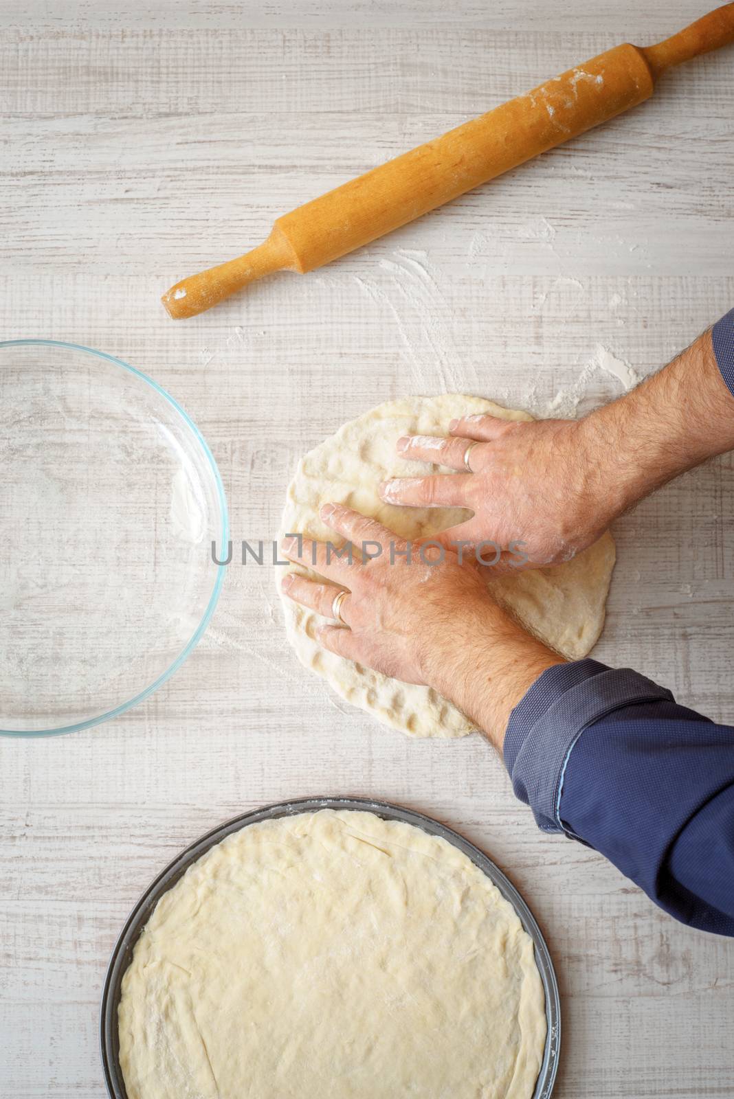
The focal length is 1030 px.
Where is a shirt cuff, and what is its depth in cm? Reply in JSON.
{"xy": [563, 728], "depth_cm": 58.1}
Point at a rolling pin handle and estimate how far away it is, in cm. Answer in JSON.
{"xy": [229, 277], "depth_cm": 78.0}
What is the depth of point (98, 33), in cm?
80.9
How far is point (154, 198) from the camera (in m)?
0.81
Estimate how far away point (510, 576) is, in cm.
77.8
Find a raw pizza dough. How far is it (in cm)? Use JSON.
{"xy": [355, 486], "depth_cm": 78.4}
